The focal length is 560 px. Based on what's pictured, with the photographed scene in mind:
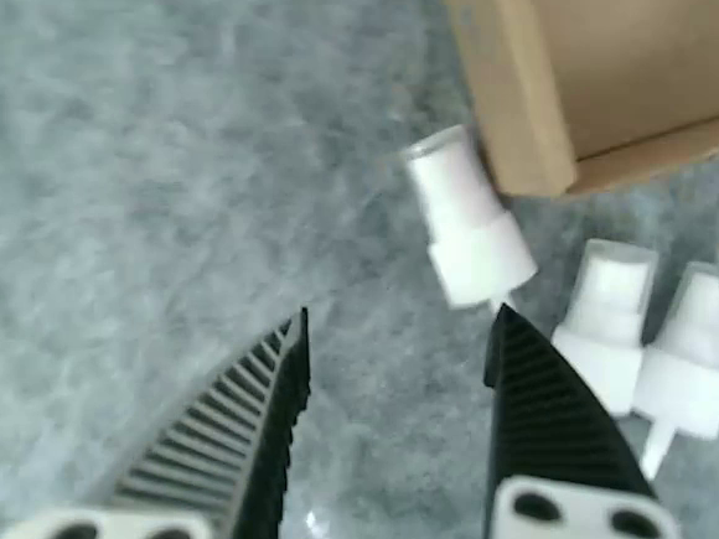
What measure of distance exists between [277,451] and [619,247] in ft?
0.37

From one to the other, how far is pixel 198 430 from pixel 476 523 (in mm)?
110

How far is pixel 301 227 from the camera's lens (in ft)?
0.53

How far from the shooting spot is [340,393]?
6.60 inches

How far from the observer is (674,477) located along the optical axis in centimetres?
17.0

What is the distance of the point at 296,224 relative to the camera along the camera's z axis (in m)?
0.16

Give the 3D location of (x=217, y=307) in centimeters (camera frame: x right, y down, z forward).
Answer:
(-4.2, 1.1, 16.5)

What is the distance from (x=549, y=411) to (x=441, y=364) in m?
0.07

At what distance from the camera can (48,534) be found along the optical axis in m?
0.07

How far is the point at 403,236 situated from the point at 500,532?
98 mm

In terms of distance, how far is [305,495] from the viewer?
0.568ft

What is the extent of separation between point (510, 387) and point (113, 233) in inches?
4.73

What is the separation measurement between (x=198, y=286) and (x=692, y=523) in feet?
0.55

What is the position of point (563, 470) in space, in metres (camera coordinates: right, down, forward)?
(0.032, 0.032, 0.089)

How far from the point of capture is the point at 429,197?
0.505ft

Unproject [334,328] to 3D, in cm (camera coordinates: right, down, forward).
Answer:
(-0.8, 1.8, 16.6)

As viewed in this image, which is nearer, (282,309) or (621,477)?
(621,477)

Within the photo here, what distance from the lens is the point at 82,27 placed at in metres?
0.16

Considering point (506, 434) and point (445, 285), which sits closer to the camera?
point (506, 434)

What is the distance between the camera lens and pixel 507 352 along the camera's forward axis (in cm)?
11.9
